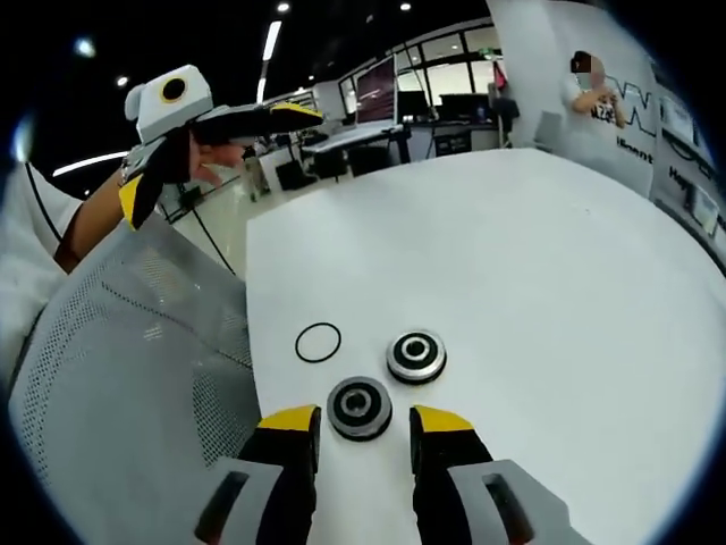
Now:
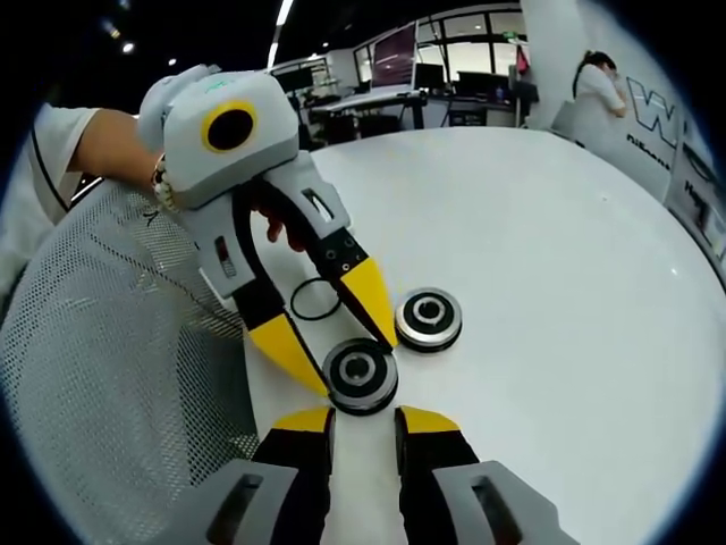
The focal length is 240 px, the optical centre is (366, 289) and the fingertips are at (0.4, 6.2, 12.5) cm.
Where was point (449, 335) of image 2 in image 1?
[436, 368]
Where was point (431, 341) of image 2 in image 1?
[419, 374]
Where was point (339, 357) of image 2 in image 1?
[340, 393]
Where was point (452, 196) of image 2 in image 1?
[436, 233]
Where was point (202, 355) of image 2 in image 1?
[215, 396]
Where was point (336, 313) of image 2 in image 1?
[335, 355]
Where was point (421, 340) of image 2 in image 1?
[410, 374]
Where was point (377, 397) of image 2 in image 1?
[375, 425]
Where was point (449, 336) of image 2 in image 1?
[436, 369]
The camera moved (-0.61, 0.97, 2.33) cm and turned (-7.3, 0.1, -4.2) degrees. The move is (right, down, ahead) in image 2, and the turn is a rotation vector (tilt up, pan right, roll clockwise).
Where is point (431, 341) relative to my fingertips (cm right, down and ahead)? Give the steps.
Same point in image 1: (419, 374)
Lens distortion: small
With the camera's turn undone = (419, 374) rotated by (7.3, -0.1, 4.2) degrees = (412, 344)
Parallax in x = 412 - 431 = -19 px
Pixels from centre = 412 - 366 = 46 px
Depth = (focal length * move right - pixels from centre * move ahead) / parallax = (240 * (-0.61) - 46 * 2.33) / (-19) = (-146.4 - 107.18) / (-19) = -253.58 / (-19) = 13.3 cm
Right of the camera ~ 3.8 cm
Down from the camera ~ 3.0 cm
From the fingertips = (right, down, depth) - fingertips = (3.8, 3.0, 13.3) - (0.4, 6.2, 12.5) = (3.4, -3.2, 0.8) cm
Would the fingertips close on that exact spot? no
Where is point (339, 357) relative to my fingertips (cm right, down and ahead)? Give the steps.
Same point in image 1: (340, 393)
Lens distortion: small
With the camera's turn undone = (340, 393) rotated by (7.3, -0.1, 4.2) degrees = (335, 356)
Parallax in x = 335 - 339 = -4 px, too small to triangulate
Depth ~ 13.1 cm
Right of the camera = (x - centre x) * depth / focal length = (339 - 366) * 13.1 / 240 = -1.5 cm
Down from the camera = (y - centre y) * depth / focal length = (357 - 289) * 13.1 / 240 = 3.7 cm
From the fingertips = (right, down, depth) - fingertips = (-1.5, 3.7, 13.1) - (0.4, 6.2, 12.5) = (-1.9, -2.5, 0.6) cm
Would the fingertips close on that exact spot? no
